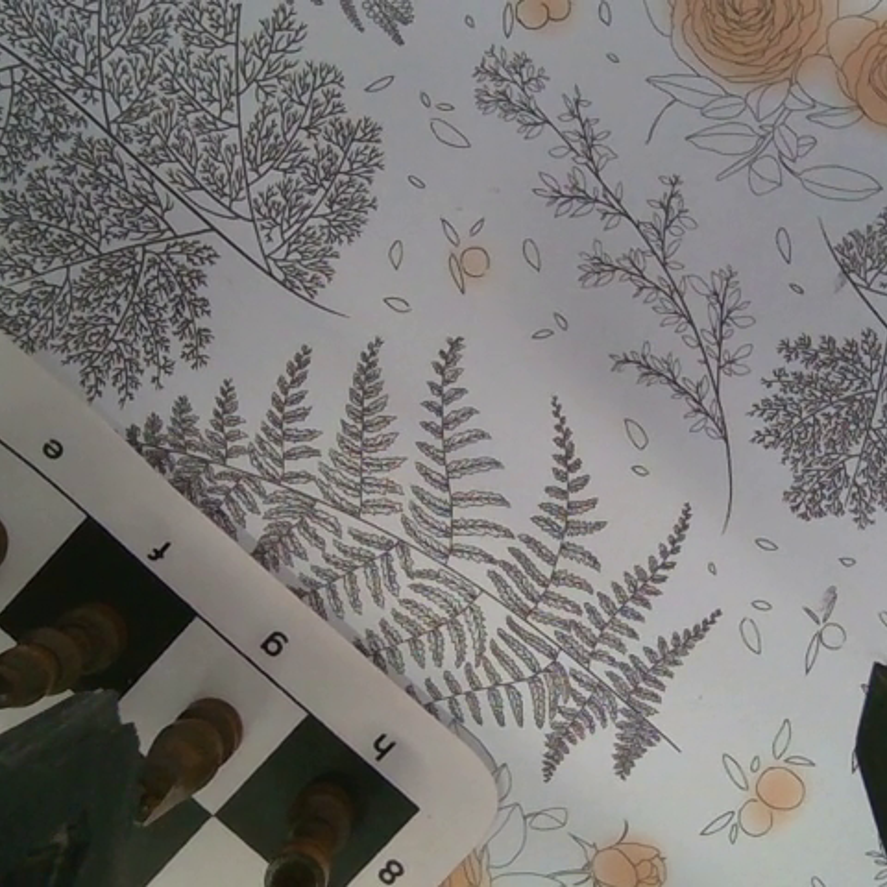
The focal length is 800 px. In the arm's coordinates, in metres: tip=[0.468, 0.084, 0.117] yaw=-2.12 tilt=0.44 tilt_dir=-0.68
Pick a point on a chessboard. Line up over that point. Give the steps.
Chessboard: pixel (2, 448)
Going straight down, the gripper lands at: (497, 582)
Gap right in the image ~ -0.123 m
Gap up in the image ~ 0.036 m
Image right, in the arm's axes = (cos(yaw), sin(yaw)) = (cos(-2.12), sin(-2.12)) = (-0.522, -0.853)
Image up, in the arm's axes = (-sin(yaw), cos(yaw)) = (0.853, -0.522)
Move = gap right * image right + gap up * image up = -0.123 * (-0.522, -0.853) + 0.036 * (0.853, -0.522) = (0.095, 0.086) m
Target = tip + move = (0.468, 0.084) + (0.095, 0.086) = (0.563, 0.170) m
Length of the move = sqrt(0.095**2 + 0.086**2) = 0.128 m
Lined up already (within 0.02 m)? 0.128 >= 0.02, so no
